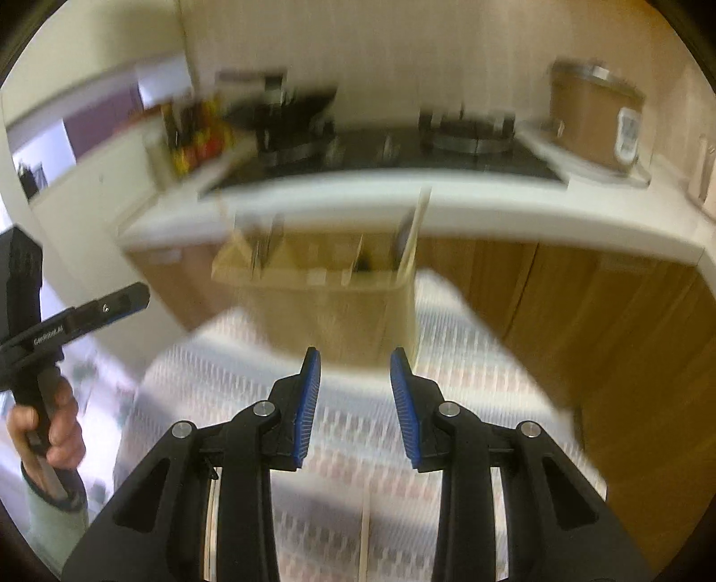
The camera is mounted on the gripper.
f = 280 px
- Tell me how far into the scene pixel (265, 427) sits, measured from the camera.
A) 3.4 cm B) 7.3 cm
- B
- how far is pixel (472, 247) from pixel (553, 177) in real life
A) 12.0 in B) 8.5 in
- B
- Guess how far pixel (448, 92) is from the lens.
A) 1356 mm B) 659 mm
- B
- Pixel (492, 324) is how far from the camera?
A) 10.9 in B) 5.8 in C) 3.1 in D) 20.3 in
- D
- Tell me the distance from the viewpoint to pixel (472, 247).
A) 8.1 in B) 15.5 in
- B
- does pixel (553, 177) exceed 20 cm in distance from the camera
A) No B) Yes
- B
